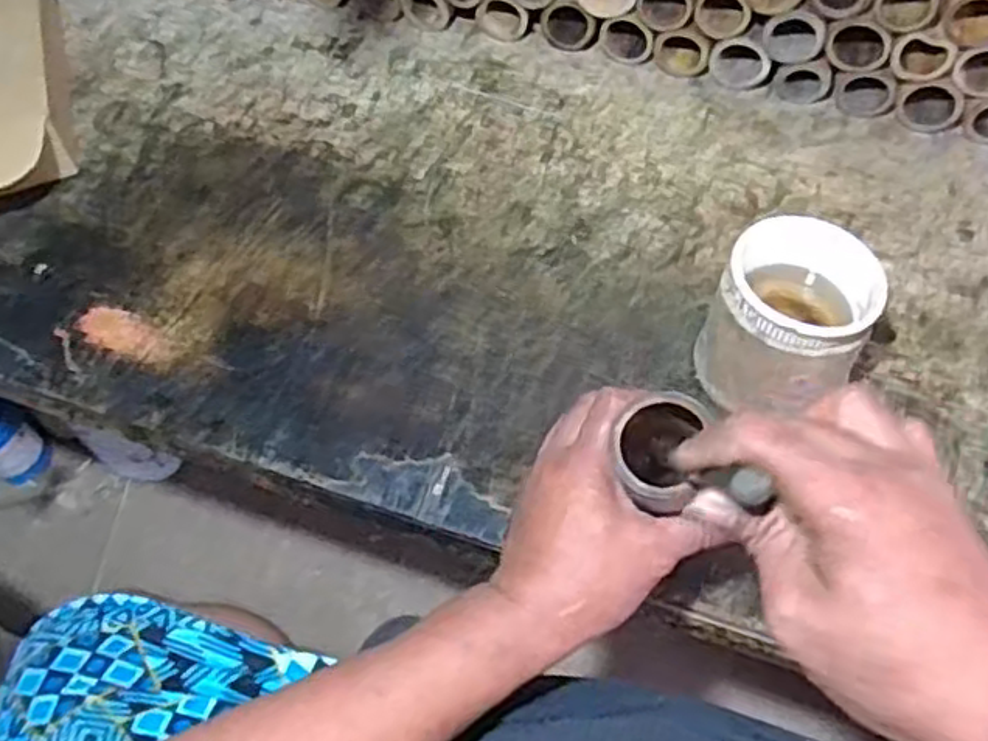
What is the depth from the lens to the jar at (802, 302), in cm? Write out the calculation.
Opposite edges: (790, 214), (790, 412)
True span parallel to the image plane ≈ 13.6 cm
Apparent span = 412 - 214 = 198 px
Focal length ≈ 880 px
Distance from the camera = focal length × true span / apparent span = 880 × 13.6 / 198 = 60.4 cm
